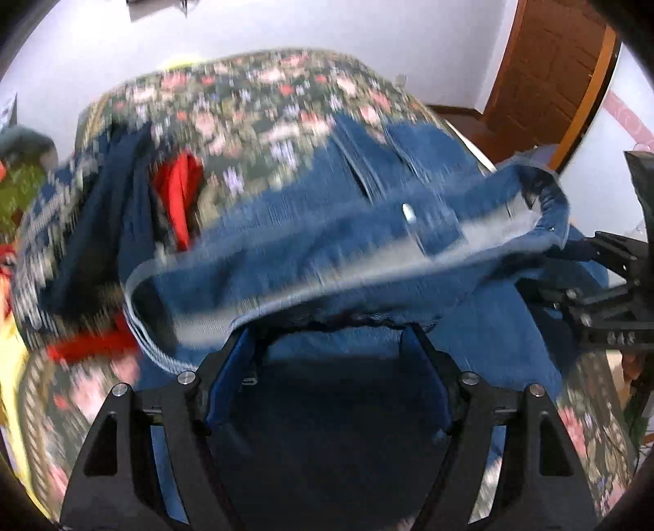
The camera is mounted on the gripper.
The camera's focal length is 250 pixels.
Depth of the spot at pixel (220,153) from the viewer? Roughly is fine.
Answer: 304 mm
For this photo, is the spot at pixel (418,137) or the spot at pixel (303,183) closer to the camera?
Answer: the spot at pixel (303,183)
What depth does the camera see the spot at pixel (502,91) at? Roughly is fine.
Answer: 1213 mm
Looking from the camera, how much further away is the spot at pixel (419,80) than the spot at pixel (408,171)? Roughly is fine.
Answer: 1059 mm
